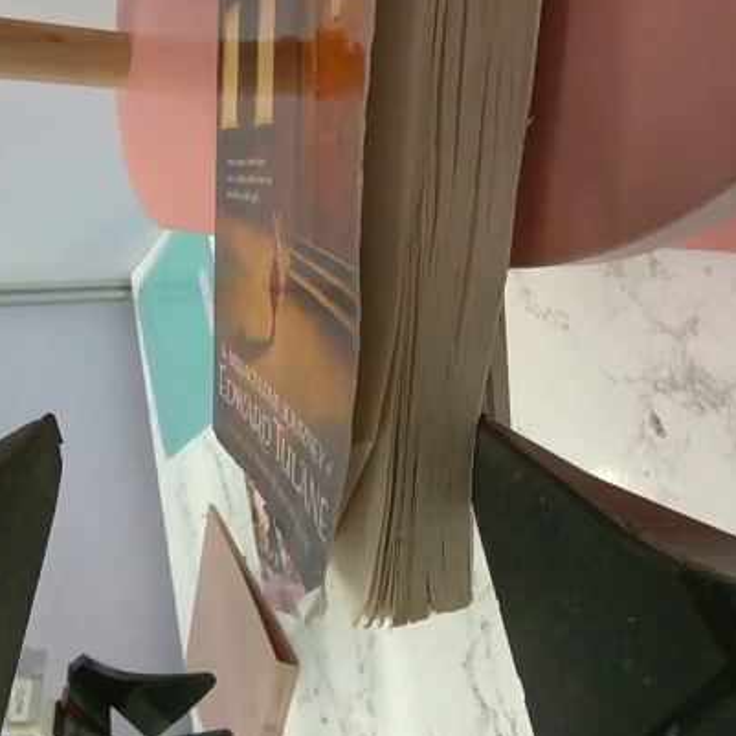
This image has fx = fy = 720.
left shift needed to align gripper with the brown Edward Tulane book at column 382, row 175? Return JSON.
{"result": false}
